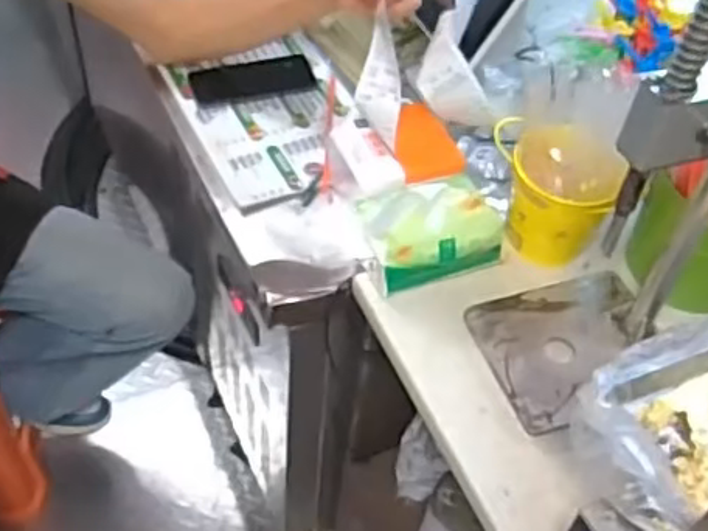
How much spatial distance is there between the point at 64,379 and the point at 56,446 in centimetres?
23.0

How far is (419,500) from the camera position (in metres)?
1.141

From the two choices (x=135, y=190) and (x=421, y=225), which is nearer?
(x=421, y=225)

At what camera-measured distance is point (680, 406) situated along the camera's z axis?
0.713 meters

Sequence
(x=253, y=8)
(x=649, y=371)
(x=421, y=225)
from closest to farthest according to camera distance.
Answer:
(x=649, y=371), (x=421, y=225), (x=253, y=8)

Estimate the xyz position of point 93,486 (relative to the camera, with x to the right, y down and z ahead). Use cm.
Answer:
(-45.8, 39.0, 156.0)

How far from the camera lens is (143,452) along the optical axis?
1718 mm

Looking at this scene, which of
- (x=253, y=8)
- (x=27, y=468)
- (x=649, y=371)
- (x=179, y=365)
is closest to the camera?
(x=649, y=371)

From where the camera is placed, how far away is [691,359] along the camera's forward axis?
0.733 metres

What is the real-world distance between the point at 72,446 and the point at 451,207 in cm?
96.7

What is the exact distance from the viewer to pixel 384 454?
117.3cm

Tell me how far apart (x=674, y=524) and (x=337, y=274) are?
0.430m

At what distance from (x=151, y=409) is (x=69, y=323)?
50.3cm

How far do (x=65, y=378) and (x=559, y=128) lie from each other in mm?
866

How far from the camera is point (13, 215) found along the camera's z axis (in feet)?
4.304

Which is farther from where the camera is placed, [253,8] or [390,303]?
[253,8]

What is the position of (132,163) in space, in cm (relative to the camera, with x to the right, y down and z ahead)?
(-46.3, -21.3, 185.3)

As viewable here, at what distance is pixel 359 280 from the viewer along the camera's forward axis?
3.013 feet

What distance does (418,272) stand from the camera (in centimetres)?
89.7

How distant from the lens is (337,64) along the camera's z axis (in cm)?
120.2

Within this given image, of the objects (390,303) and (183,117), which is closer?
(390,303)

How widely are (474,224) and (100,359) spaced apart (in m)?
0.702

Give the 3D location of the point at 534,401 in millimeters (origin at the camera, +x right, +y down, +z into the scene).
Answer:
(167, 126, 823)
